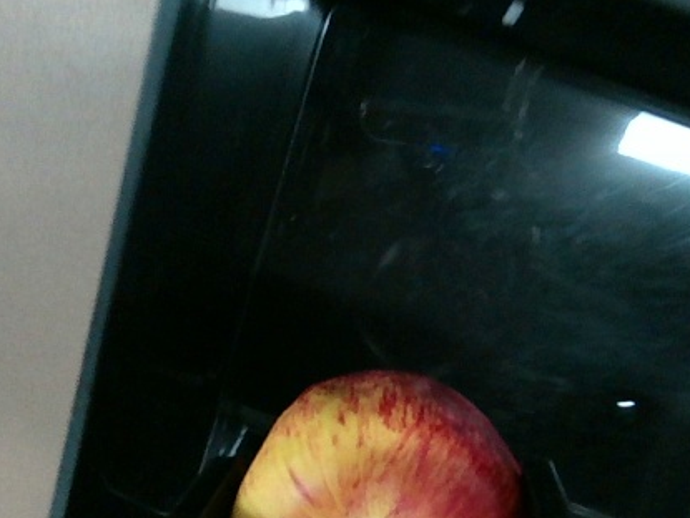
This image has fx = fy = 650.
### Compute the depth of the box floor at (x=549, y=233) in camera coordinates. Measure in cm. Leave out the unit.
22.2

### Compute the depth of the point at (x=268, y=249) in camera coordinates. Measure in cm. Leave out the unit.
24.1

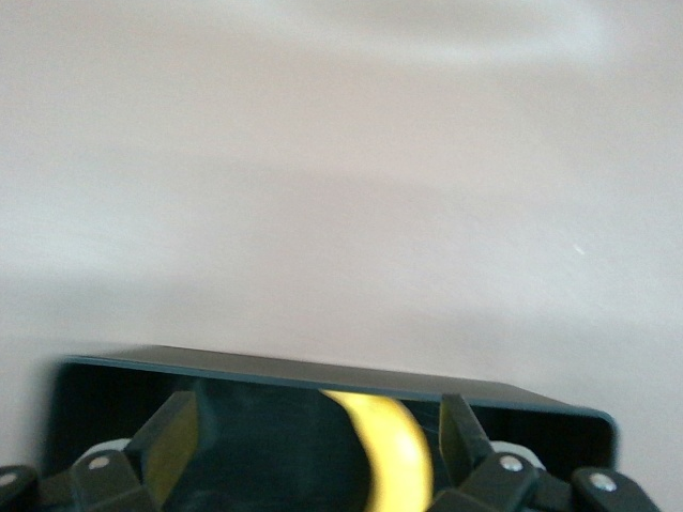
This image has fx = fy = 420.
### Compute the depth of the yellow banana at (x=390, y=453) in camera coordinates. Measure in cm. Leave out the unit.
26.1

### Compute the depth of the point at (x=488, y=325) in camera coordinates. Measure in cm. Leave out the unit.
33.0

